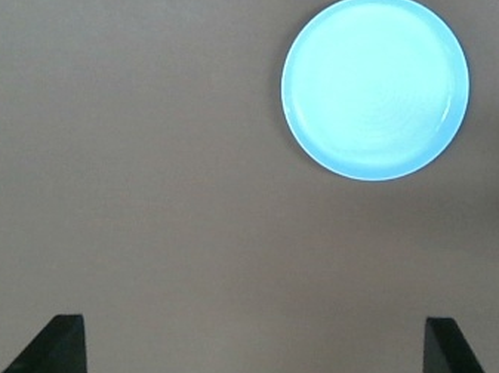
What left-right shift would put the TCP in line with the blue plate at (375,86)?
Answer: Right by 0.096 m
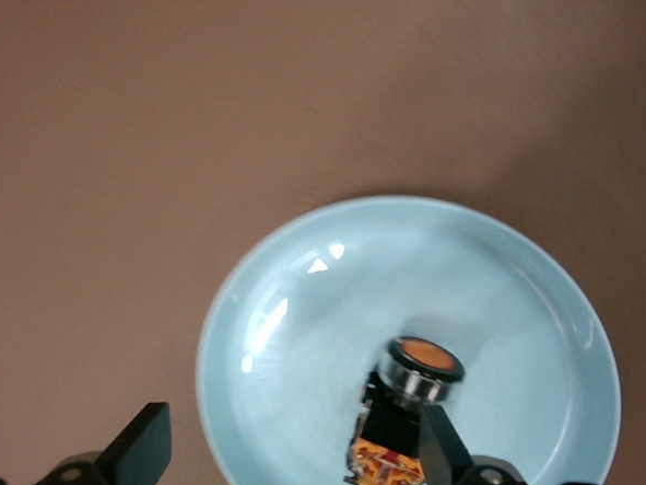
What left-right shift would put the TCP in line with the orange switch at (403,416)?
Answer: Right by 0.046 m
